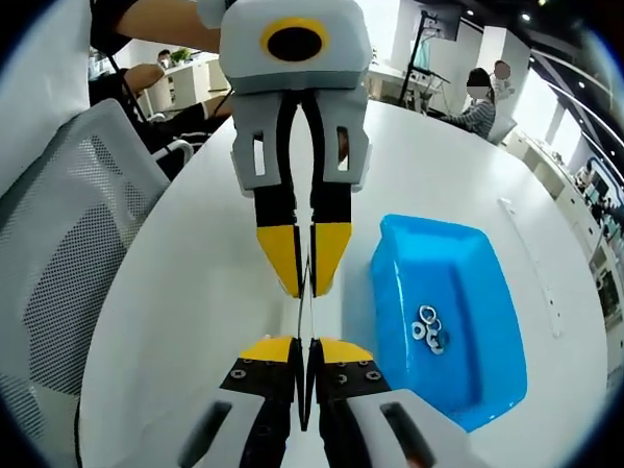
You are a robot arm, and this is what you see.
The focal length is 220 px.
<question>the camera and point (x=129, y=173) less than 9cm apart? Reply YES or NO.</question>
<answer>NO.</answer>
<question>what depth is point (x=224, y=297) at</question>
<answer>16.2cm from the camera.</answer>
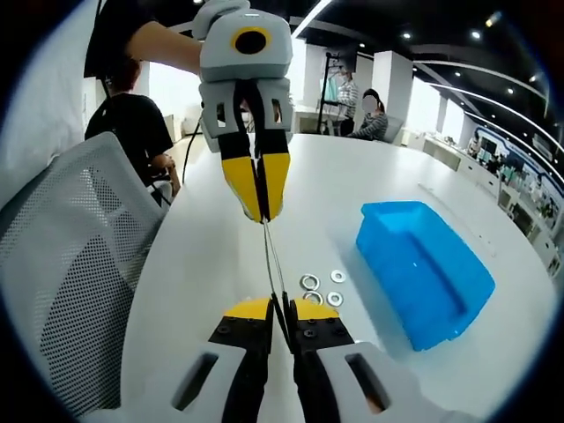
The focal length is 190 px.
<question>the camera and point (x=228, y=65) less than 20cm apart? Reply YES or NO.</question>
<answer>YES.</answer>
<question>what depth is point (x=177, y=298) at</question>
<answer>13.9cm from the camera.</answer>
